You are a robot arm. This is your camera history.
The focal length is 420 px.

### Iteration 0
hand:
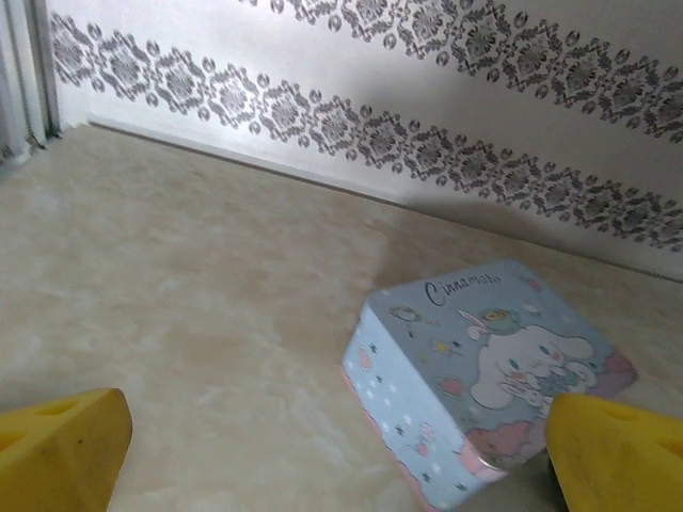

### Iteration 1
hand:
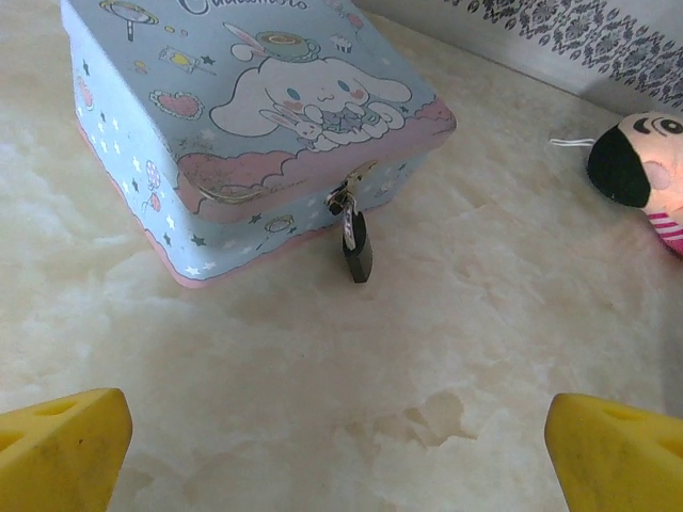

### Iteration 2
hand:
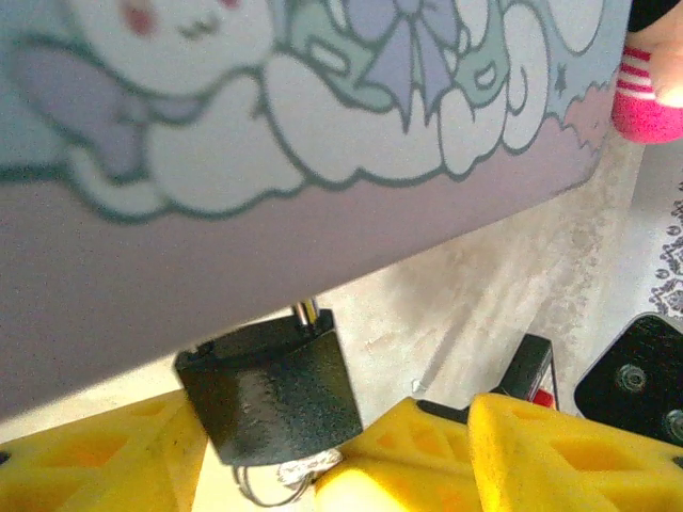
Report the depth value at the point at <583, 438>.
around 7.1cm

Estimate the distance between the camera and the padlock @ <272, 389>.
around 7.2cm

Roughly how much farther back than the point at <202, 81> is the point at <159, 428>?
around 3.5cm

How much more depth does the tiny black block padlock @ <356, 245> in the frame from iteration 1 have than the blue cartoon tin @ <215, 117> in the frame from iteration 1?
around 6.0cm

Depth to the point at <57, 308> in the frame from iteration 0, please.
around 29.3cm

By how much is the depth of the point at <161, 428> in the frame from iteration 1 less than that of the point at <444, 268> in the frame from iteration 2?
4.1cm

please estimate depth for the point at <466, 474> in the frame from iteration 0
around 22.2cm

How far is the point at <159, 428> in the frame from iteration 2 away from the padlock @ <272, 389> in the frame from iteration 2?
around 2.1cm

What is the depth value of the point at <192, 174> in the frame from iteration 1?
around 14.9cm

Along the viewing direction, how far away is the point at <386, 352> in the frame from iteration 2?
around 18.8cm

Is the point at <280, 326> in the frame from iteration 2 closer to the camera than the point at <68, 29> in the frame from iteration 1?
yes

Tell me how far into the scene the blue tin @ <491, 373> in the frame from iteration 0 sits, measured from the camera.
around 25.8cm

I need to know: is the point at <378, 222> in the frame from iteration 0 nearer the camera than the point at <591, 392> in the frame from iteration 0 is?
no

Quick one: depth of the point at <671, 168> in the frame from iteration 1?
around 38.9cm

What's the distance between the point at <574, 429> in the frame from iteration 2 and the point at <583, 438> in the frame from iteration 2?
around 0.2cm

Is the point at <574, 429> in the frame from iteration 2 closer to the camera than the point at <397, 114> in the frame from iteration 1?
yes

